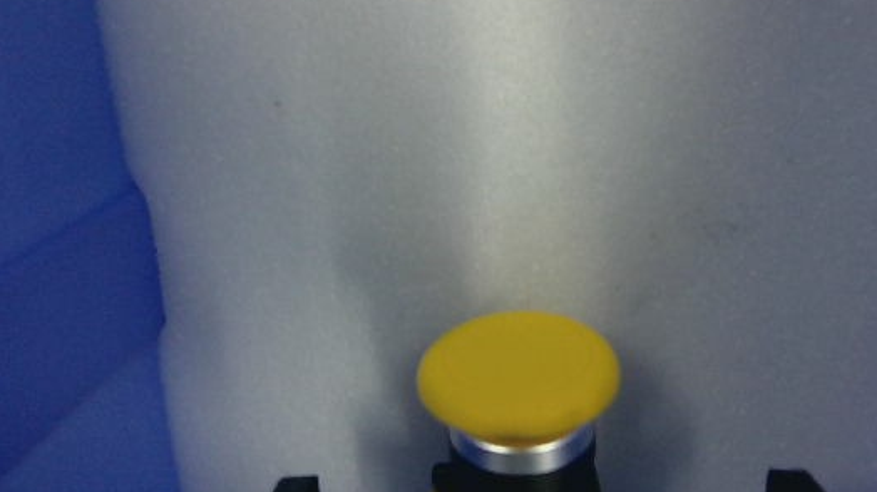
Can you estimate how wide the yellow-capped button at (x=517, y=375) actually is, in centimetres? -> 3.9 centimetres
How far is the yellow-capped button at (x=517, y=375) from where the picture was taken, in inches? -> 5.9 inches
